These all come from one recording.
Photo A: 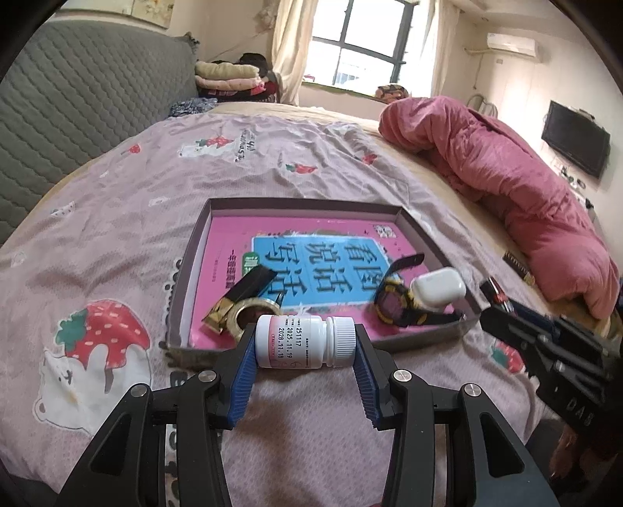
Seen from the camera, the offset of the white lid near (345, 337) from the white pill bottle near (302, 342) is 1.9 centimeters to the right, 0.1 centimeters up and 0.2 centimeters forward.
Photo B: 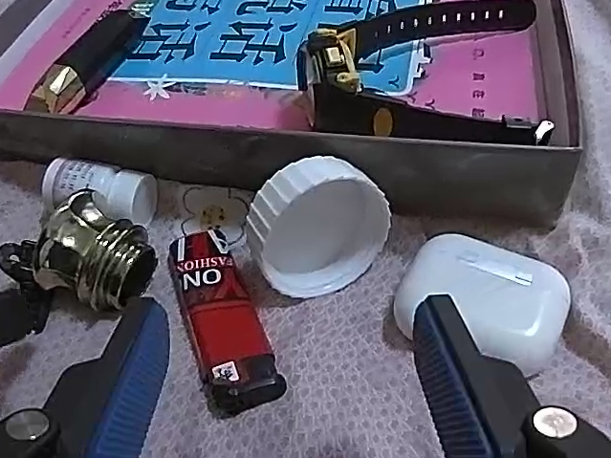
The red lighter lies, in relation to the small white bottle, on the right side of it in the image.
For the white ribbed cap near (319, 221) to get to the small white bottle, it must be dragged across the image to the left.
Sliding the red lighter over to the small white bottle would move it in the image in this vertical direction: up.
